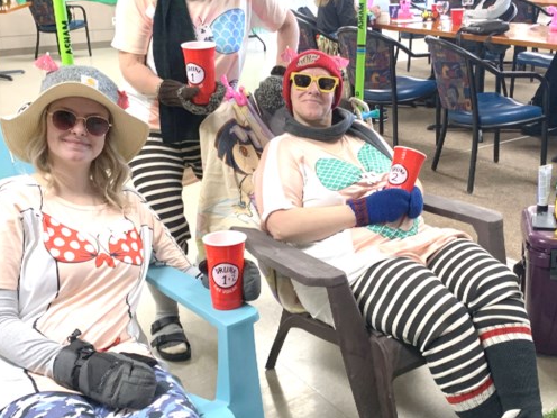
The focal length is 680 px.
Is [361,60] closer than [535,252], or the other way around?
[535,252]

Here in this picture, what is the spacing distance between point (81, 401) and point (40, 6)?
781cm

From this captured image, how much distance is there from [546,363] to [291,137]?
1.20 metres

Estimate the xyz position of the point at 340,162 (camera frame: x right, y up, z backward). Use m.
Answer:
(0.19, 0.14, -2.09)

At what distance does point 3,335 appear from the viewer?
4.65 ft

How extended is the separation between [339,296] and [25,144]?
860mm

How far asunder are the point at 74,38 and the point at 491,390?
9144 mm

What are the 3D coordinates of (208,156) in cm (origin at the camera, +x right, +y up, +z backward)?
(-23, 17, -222)

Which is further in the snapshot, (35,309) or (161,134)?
(161,134)

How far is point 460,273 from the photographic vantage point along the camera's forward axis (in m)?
1.87

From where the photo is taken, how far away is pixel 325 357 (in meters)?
2.47

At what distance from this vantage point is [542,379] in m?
2.29

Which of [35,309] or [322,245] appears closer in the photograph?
[35,309]

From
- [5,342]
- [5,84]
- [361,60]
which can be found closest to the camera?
[5,342]

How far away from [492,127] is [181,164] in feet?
7.87

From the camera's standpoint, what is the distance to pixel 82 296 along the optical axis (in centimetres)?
156

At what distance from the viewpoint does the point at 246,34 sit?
2.34 m

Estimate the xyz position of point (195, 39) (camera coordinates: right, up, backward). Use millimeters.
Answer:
(-262, 537, -2170)

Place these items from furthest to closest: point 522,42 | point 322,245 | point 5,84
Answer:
1. point 5,84
2. point 522,42
3. point 322,245

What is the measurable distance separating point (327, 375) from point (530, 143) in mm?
3389

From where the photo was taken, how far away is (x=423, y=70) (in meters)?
7.99

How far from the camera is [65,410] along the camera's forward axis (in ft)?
4.40

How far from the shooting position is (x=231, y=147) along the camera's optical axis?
87.3 inches
